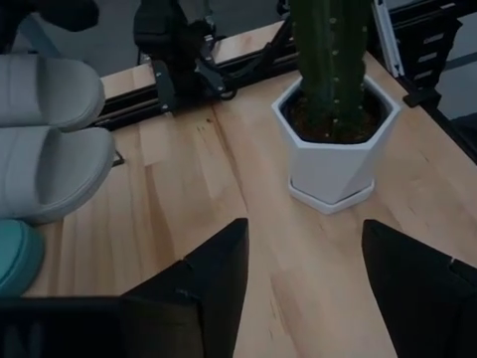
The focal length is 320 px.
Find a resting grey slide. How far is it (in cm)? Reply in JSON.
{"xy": [32, 169], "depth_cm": 29.9}
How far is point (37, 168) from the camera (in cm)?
30.3
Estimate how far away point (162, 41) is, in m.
0.50
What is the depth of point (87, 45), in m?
2.46
